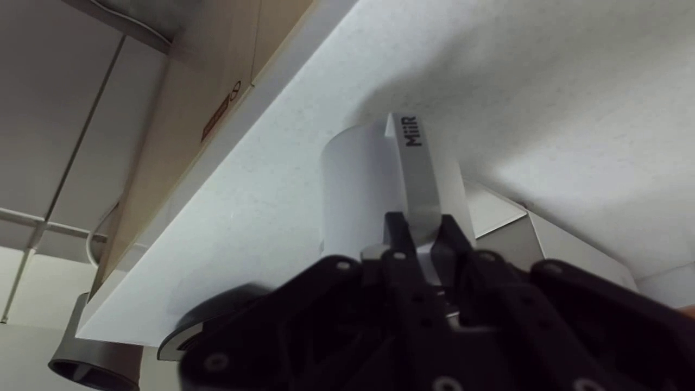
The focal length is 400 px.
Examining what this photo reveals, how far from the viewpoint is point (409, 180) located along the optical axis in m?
0.174

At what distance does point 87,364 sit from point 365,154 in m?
0.798

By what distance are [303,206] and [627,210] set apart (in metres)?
0.333

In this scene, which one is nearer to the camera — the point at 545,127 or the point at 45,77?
the point at 545,127

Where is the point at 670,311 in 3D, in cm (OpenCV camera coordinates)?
(8.3, 2.9, 10.3)

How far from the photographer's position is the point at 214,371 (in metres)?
0.080

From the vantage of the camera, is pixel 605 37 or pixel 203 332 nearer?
pixel 605 37

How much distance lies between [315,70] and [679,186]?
369 millimetres

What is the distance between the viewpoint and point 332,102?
268mm

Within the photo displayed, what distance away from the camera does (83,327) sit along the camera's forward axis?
62.4 centimetres

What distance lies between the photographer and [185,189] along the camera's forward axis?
0.373 meters

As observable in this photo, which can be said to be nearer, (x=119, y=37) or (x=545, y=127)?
(x=545, y=127)

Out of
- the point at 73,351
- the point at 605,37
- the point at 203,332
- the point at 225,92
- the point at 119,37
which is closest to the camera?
the point at 605,37

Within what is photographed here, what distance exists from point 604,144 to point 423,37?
0.630 feet

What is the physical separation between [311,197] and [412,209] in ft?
0.668

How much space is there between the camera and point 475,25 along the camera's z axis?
8.91 inches

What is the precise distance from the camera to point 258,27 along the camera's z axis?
425 millimetres

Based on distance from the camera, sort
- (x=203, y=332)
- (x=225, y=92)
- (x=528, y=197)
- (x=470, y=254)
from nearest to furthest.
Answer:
(x=470, y=254)
(x=528, y=197)
(x=225, y=92)
(x=203, y=332)

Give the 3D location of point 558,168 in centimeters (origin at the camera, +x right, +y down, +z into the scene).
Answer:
(18.0, -2.5, 34.4)

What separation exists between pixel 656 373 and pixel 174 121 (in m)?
0.694

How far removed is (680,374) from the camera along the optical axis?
0.291 ft

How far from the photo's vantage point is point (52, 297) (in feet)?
2.782

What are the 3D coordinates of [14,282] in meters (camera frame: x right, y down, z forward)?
(-0.650, 0.164, 0.774)
